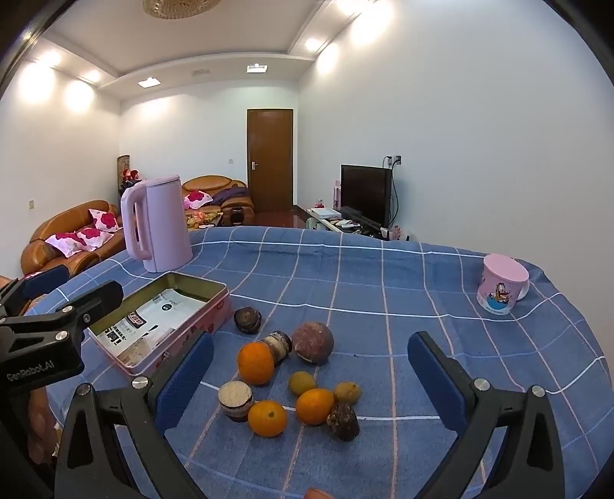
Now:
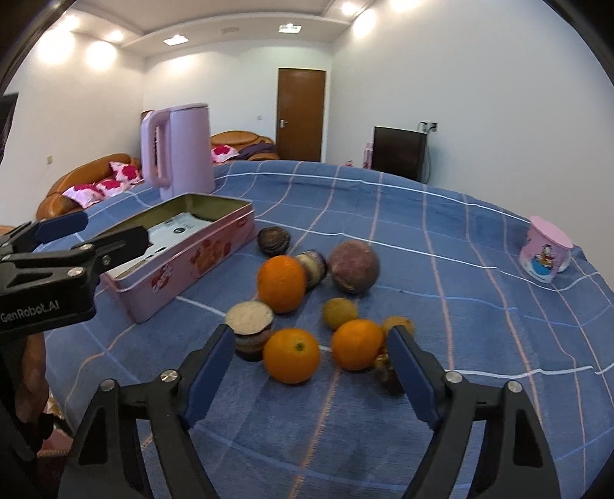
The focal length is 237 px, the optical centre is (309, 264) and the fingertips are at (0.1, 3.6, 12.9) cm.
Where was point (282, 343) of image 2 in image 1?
[259, 412]
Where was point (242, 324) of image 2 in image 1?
[231, 399]
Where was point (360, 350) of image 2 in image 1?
[315, 413]
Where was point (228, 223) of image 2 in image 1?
[209, 308]
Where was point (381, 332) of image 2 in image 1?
[332, 396]
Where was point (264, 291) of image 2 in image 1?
[243, 371]
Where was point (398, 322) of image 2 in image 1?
[346, 387]
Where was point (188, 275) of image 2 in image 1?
[182, 355]
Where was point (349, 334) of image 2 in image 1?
[307, 401]
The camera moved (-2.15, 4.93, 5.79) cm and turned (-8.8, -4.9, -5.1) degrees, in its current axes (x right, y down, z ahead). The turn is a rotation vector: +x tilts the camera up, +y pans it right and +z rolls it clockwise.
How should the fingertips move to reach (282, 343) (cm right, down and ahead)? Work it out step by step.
In image 1: (259, 412)
Lens distortion: too large to triangulate
Depth: about 13.1 cm
Right of the camera: about -1.6 cm
Down from the camera: about 4.6 cm
From the fingertips = (right, down, depth) - fingertips = (-1.6, 4.6, 13.1) - (0.1, 3.6, 12.9) = (-1.7, 1.0, 0.2) cm
Between the fingers? yes
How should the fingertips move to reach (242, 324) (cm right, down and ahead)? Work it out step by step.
In image 1: (231, 399)
Lens distortion: too large to triangulate
Depth: about 14.8 cm
Right of the camera: about -4.4 cm
Down from the camera: about 4.0 cm
From the fingertips = (right, down, depth) - fingertips = (-4.4, 4.0, 14.8) - (0.1, 3.6, 12.9) = (-4.5, 0.4, 1.9) cm
Between the fingers? no
